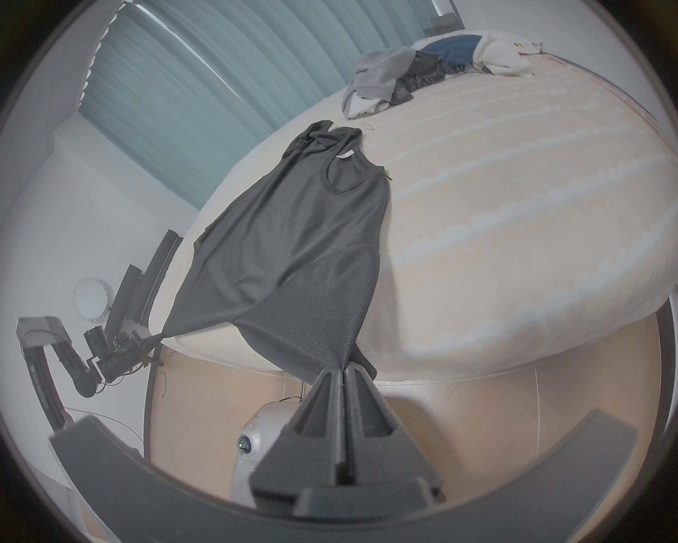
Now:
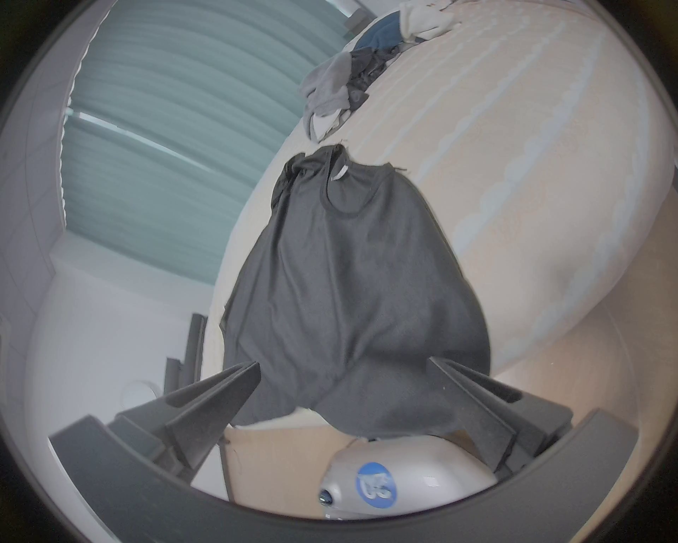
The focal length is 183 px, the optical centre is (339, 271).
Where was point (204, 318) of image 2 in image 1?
[179, 238]
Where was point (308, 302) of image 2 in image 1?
[274, 249]
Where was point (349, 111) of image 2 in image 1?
[387, 104]
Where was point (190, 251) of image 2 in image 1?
[189, 168]
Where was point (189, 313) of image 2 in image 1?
[166, 228]
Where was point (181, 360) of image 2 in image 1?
[143, 271]
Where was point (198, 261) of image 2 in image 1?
[193, 180]
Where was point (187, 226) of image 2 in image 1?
[196, 143]
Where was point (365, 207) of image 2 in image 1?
[349, 191]
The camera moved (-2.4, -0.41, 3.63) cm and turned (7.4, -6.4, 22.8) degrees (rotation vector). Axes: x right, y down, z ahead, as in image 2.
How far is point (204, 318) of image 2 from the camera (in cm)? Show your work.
Same point in image 1: (179, 238)
Lens distortion: too large to triangulate
Depth ≈ 205.5 cm
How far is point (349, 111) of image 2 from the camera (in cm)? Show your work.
Same point in image 1: (387, 104)
Lens distortion: too large to triangulate
Depth ≈ 32.8 cm
